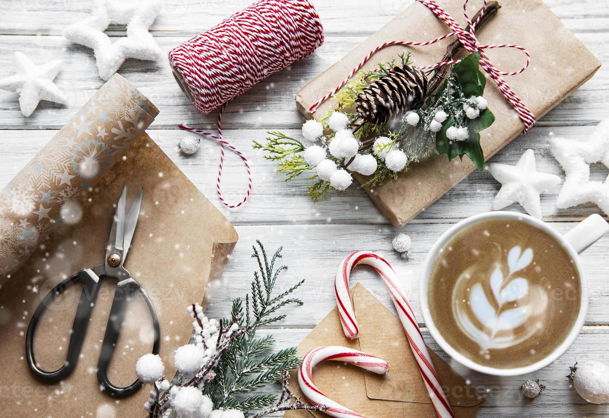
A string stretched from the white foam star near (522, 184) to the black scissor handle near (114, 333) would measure 27.8 centimeters.
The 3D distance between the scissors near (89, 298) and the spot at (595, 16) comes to 39.1 centimeters.
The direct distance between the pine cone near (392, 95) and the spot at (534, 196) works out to 12.2 centimeters.
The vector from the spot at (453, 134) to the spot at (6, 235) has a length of 26.7 centimeters.
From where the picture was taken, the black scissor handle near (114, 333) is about 37.6 centimeters away.
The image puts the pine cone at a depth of 36.9 centimeters.
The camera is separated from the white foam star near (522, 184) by 40.7 centimeters.
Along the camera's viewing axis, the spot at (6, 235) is 34.8 centimeters out.
